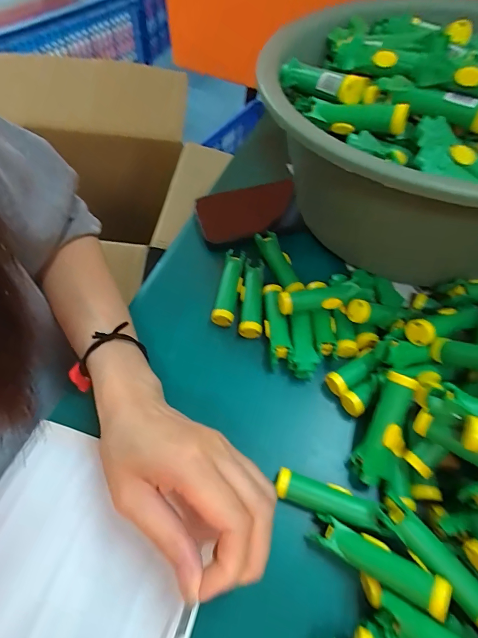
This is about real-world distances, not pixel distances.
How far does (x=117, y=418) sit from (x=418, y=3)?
535 mm

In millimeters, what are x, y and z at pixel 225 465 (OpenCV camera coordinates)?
(-8, 85, 210)

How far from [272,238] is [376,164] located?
0.156 m

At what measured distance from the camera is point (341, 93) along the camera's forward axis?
0.906 ft

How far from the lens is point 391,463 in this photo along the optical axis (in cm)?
26.5

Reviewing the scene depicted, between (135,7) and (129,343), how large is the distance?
2.206 meters

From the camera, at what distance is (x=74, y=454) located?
0.282m

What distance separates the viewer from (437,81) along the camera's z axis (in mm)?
255

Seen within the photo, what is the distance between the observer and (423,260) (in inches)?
13.81

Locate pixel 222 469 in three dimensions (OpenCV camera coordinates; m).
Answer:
(-0.009, 0.086, 0.208)

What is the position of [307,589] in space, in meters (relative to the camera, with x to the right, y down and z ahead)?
(0.046, 0.180, 0.242)

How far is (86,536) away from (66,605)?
0.039m

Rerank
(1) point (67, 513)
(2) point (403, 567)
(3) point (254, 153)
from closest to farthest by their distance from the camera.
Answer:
1. (2) point (403, 567)
2. (1) point (67, 513)
3. (3) point (254, 153)

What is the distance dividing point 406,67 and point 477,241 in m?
0.145

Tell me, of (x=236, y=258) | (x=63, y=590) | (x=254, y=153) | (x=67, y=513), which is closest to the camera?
(x=63, y=590)

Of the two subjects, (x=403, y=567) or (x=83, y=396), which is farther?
(x=83, y=396)

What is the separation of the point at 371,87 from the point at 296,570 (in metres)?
0.362

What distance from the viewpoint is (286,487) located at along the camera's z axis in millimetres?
259

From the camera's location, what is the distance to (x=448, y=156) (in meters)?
0.261

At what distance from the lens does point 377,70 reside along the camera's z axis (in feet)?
0.952

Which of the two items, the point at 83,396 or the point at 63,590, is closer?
the point at 63,590

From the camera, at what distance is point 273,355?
0.310 metres

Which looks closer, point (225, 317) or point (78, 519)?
point (78, 519)
